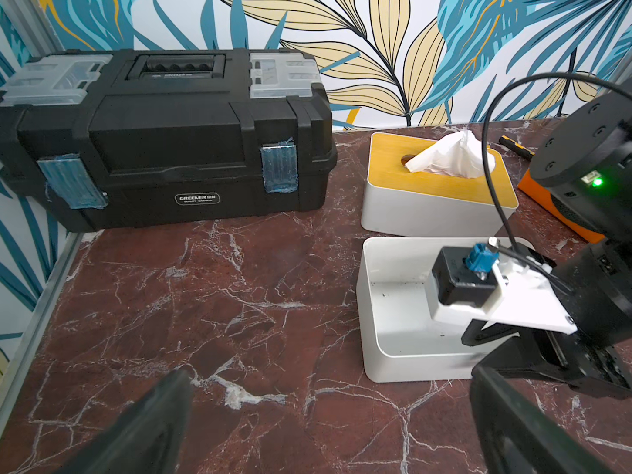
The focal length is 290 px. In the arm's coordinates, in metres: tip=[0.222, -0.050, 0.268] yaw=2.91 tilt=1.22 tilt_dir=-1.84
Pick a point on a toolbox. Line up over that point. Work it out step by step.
Toolbox: pixel (136, 139)
Spot straight below the gripper: (303, 466)
Gap right in the image ~ -0.216 m
Gap up in the image ~ 0.271 m
Image right, in the arm's axes = (cos(yaw), sin(yaw)) = (cos(2.91), sin(2.91)) = (-0.973, 0.230)
Image up, in the arm's axes = (-sin(yaw), cos(yaw)) = (-0.230, -0.973)
Move = gap right * image right + gap up * image up = -0.216 * (-0.973, 0.230) + 0.271 * (-0.230, -0.973) = (0.148, -0.313) m
Target = tip + move = (0.222, -0.050) + (0.148, -0.313) = (0.370, -0.363) m
Length of the move = sqrt(0.148**2 + (-0.313)**2) = 0.346 m
Lined up to begin with (within 0.02 m)? 0.346 >= 0.02, so no
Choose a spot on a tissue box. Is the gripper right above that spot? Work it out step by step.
Tissue box: pixel (415, 204)
Spot straight below the gripper: (303, 466)
Gap right in the image ~ 0.143 m
Gap up in the image ~ 0.269 m
Image right, in the arm's axes = (cos(yaw), sin(yaw)) = (cos(2.91), sin(2.91)) = (-0.973, 0.230)
Image up, in the arm's axes = (-sin(yaw), cos(yaw)) = (-0.230, -0.973)
Move = gap right * image right + gap up * image up = 0.143 * (-0.973, 0.230) + 0.269 * (-0.230, -0.973) = (-0.201, -0.229) m
Target = tip + move = (0.222, -0.050) + (-0.201, -0.229) = (0.021, -0.279) m
Length of the move = sqrt((-0.201)**2 + (-0.229)**2) = 0.305 m
Lined up (within 0.02 m)? 0.305 >= 0.02, so no
